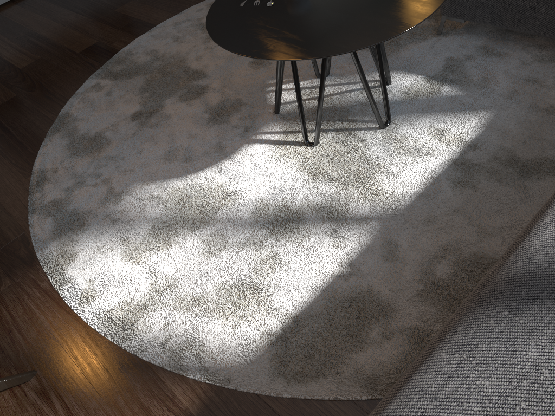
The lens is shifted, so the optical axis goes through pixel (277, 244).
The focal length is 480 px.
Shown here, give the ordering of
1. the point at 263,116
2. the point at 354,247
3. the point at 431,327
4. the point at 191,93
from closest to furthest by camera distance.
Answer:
the point at 431,327 → the point at 354,247 → the point at 263,116 → the point at 191,93

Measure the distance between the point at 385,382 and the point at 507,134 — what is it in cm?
105

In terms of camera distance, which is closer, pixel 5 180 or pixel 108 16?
pixel 5 180

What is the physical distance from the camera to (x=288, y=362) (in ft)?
4.28

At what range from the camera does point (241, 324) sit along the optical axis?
141 centimetres

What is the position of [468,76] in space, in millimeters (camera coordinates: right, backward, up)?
(785, -1970, 688)

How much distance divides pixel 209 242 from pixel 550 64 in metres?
1.53

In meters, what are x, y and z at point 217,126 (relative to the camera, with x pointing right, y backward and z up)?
(-0.26, -2.09, 0.51)

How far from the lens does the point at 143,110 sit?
2.30 meters

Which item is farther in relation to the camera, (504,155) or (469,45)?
(469,45)

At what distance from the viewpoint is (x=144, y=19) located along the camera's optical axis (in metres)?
3.02

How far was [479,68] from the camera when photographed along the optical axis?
1.99 metres

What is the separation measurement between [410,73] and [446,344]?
1.55 m

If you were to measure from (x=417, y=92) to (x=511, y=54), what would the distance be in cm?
44

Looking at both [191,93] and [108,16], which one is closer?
[191,93]

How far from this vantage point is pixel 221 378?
4.30 ft

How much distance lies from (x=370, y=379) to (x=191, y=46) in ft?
6.98

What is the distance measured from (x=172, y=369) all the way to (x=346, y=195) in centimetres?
81

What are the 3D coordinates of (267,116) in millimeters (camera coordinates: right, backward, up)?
(-43, -2064, 551)

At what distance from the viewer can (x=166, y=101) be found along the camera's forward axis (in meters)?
2.30

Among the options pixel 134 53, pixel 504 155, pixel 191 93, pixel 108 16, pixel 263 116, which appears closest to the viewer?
pixel 504 155

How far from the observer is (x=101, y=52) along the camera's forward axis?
283cm

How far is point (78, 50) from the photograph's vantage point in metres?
2.91
